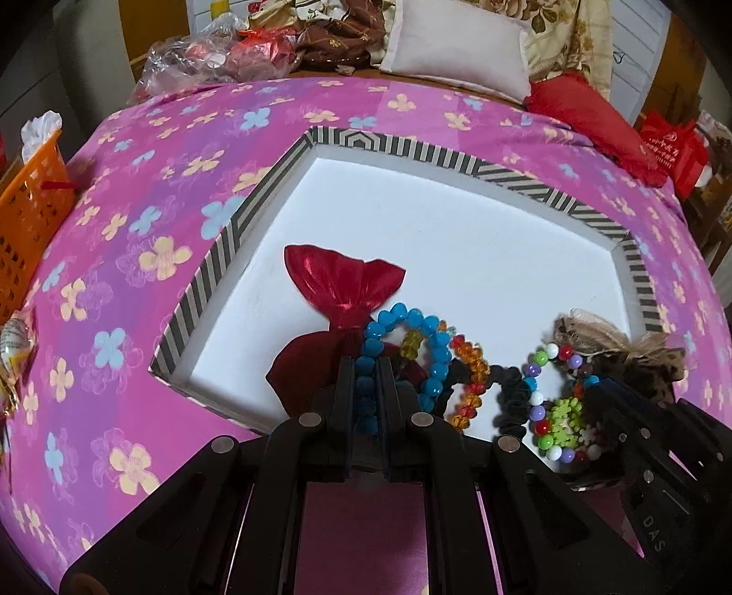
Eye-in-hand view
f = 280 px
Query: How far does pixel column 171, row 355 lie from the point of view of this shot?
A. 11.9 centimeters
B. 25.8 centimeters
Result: A
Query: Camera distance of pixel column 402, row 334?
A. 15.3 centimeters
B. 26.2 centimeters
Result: A
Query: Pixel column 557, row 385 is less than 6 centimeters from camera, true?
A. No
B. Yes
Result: A
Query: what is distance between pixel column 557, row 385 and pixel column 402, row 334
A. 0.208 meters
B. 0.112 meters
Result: B
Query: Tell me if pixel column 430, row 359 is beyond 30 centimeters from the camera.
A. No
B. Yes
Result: A
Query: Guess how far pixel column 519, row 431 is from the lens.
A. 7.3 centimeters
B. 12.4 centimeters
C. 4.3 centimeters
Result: B
